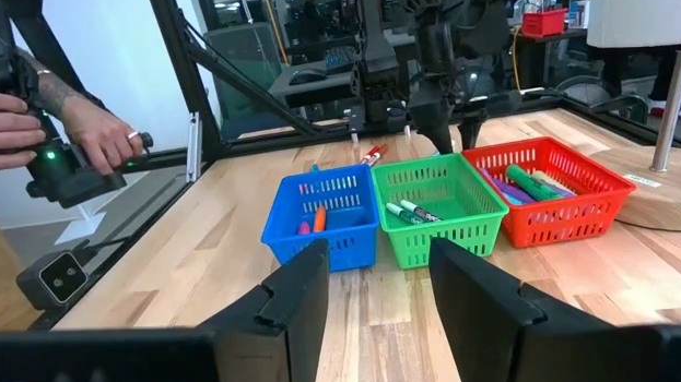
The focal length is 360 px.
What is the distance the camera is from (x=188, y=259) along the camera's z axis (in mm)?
434

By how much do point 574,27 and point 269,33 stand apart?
1.807 m

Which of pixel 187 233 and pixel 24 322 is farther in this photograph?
pixel 187 233

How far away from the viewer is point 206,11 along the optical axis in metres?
2.782

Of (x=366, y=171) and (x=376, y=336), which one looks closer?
(x=376, y=336)

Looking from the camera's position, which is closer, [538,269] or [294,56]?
[538,269]

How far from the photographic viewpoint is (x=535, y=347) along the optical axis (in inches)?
2.16

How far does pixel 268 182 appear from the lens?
2.004ft

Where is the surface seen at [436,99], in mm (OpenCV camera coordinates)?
(115, -109, 423)

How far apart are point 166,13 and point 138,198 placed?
1.135 feet

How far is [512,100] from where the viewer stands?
0.485 m

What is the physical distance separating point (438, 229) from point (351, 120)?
0.478m

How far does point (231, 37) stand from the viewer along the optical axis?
247.4cm

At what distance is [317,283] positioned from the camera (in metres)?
0.084

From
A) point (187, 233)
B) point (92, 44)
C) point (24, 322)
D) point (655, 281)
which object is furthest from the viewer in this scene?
point (92, 44)

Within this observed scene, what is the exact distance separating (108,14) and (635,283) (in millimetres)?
2951

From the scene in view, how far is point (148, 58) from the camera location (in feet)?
8.378

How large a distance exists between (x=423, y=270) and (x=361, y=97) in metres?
0.455

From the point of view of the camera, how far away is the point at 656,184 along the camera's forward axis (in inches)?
13.94

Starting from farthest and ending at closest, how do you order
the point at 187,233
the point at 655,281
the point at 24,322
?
the point at 187,233 > the point at 24,322 > the point at 655,281

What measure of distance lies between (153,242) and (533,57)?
6.900 feet

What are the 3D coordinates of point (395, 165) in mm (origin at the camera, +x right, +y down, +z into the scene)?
(67, -31, 437)

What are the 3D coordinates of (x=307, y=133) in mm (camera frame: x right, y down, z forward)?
(-72, -126, 784)
